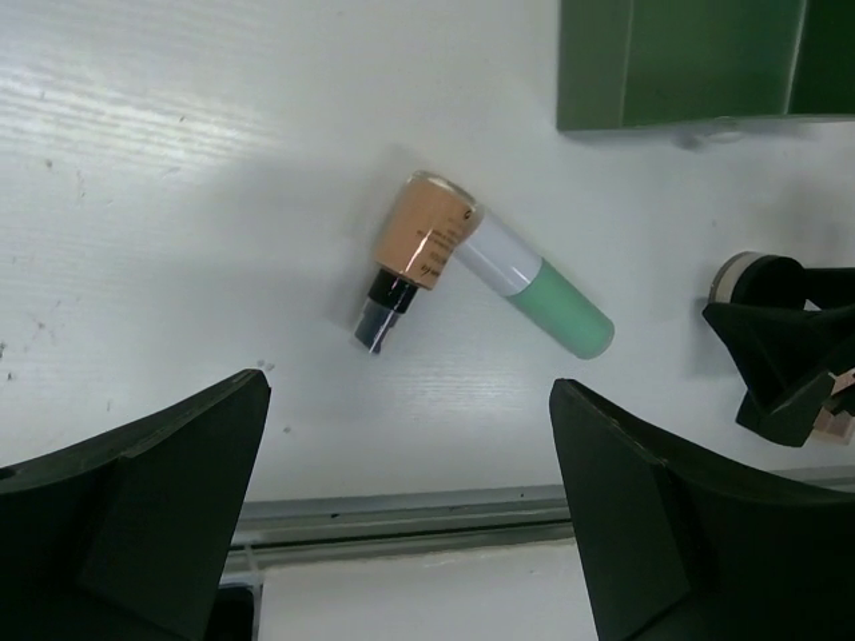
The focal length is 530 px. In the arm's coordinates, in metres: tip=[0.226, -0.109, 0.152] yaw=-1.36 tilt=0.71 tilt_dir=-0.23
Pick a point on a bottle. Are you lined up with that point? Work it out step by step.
Bottle: pixel (434, 217)
Spot straight below the gripper: (323, 293)
Offset right in the picture: about 0.050 m
Offset up in the picture: about 0.042 m
Picture right, in the arm's axes = (cos(yaw), sin(yaw)) = (cos(-1.36), sin(-1.36)) = (0.209, -0.978)
Picture up, in the arm's axes = (-sin(yaw), cos(yaw)) = (0.978, 0.209)
Move = offset right * picture right + offset up * picture up = 0.050 * (0.209, -0.978) + 0.042 * (0.978, 0.209) = (0.052, -0.040) m
Target = tip + move = (0.226, -0.109) + (0.052, -0.040) = (0.278, -0.149) m
Distance to move = sqrt(0.052^2 + (-0.040)^2) = 0.066 m
Lined up (within 0.02 m)? 0.066 >= 0.02, so no
